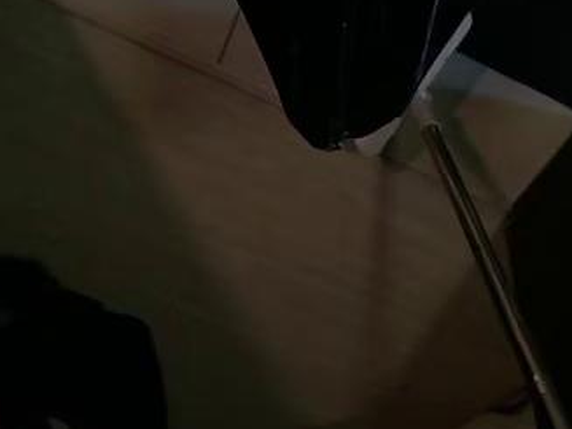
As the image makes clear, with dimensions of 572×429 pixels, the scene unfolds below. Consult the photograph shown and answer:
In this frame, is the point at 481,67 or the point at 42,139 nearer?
the point at 481,67

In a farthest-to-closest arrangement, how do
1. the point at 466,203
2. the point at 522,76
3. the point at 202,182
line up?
the point at 202,182, the point at 522,76, the point at 466,203

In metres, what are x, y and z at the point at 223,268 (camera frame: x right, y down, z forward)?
(-0.093, 0.078, 1.016)

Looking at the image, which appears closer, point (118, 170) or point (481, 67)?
point (481, 67)

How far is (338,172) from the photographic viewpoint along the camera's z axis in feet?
2.92

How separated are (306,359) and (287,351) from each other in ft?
0.11

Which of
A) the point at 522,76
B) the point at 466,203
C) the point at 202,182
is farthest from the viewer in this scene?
the point at 202,182

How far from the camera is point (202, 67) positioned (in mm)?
840

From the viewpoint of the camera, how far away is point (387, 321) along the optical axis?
102.5 cm

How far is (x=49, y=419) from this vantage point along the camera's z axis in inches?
38.66

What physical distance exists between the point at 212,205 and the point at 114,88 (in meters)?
0.20

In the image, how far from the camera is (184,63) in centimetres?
84.2

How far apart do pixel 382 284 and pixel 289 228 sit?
15.7 cm

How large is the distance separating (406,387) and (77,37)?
2.335 feet

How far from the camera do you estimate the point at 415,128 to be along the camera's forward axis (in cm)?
84.0

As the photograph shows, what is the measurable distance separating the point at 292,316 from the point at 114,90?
16.60 inches

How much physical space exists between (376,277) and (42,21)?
551mm

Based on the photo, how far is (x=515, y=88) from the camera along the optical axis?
79.0cm

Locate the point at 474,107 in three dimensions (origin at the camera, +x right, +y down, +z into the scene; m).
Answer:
(0.220, -0.126, 0.811)

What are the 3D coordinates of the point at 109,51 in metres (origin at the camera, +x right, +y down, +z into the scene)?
(-0.217, -0.201, 0.848)

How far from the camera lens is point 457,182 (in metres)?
0.62

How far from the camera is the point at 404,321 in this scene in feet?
3.34
